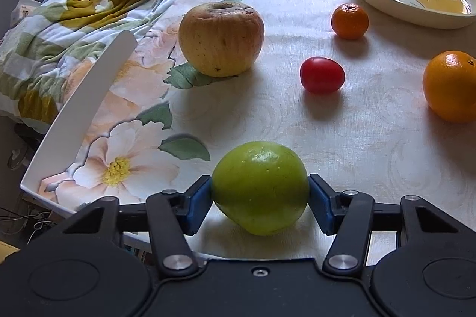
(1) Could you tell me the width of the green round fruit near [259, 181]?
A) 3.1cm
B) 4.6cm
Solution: B
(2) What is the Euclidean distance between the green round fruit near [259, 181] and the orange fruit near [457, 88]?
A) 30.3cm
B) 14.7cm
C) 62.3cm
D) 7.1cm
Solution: B
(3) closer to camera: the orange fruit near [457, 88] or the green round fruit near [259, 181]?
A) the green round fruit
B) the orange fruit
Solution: A
